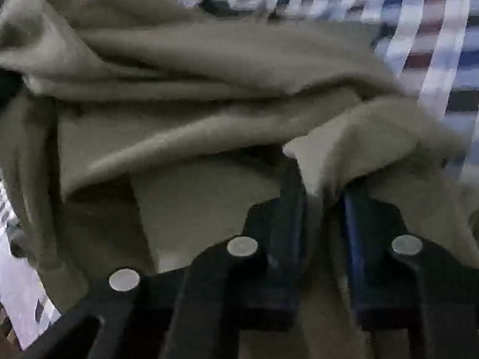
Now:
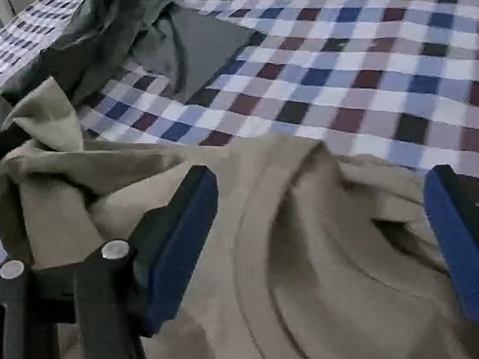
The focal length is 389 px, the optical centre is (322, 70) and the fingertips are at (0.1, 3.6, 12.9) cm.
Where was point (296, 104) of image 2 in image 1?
[463, 91]
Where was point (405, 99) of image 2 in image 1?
out of view
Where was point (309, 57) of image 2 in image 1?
[456, 39]
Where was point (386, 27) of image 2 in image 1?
out of view
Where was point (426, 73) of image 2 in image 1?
out of view
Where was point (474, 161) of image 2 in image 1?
out of view
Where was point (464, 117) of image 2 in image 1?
out of view
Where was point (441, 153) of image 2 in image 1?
out of view
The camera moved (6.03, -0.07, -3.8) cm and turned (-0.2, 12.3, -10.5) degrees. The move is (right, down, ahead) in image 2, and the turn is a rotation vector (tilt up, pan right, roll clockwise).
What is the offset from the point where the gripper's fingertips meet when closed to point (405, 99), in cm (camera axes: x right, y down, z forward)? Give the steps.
In image 1: out of view, so can't triangulate
Depth ~ 29.7 cm
Right of the camera ~ 6.5 cm
Down from the camera ~ 2.2 cm
Offset = (right, down, depth) - fingertips = (6.5, 2.2, 29.7) - (0.1, 3.6, 12.9) = (6.4, -1.4, 16.8) cm
Between the fingers? no
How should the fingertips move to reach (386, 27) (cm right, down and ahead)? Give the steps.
In image 1: out of view, so can't triangulate
Depth ~ 37.8 cm
Right of the camera ~ 6.4 cm
Down from the camera ~ -4.3 cm
Offset = (right, down, depth) - fingertips = (6.4, -4.3, 37.8) - (0.1, 3.6, 12.9) = (6.3, -7.9, 24.9) cm
Between the fingers? no
